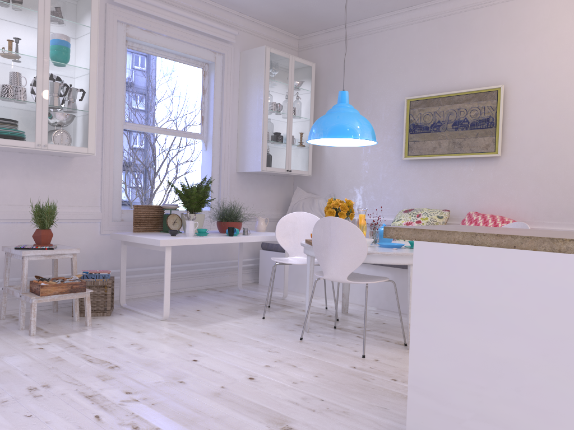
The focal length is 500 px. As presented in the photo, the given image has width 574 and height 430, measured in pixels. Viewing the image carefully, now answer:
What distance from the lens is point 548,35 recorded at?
420 cm

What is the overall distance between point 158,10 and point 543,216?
387cm

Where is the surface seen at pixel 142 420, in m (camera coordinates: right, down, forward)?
(-0.60, 0.85, 2.06)

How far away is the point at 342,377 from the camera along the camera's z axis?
264 cm

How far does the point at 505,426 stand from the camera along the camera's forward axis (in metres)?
1.62

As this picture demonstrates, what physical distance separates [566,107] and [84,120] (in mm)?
3868

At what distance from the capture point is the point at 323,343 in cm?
328

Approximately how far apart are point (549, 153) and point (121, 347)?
3.67 metres

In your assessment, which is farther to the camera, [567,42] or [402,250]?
[567,42]

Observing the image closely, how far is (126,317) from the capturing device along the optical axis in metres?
3.81

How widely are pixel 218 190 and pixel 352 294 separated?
1817 millimetres

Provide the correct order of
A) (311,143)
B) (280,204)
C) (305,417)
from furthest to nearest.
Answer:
(280,204) → (311,143) → (305,417)

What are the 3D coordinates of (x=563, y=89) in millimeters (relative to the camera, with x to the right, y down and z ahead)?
(2289, -1039, 4122)

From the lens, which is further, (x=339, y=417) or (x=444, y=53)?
(x=444, y=53)

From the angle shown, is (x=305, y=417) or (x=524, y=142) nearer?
(x=305, y=417)

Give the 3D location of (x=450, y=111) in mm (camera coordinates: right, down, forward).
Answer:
(1555, -981, 4713)

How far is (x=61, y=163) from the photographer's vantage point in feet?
13.3

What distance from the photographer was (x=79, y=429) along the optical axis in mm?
1960

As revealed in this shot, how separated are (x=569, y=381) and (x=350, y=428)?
89 centimetres

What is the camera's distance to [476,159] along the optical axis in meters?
4.61

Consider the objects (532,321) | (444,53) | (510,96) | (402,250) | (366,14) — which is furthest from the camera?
(366,14)

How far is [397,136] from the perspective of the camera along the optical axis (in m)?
5.17

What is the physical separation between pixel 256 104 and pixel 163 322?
2.58 m
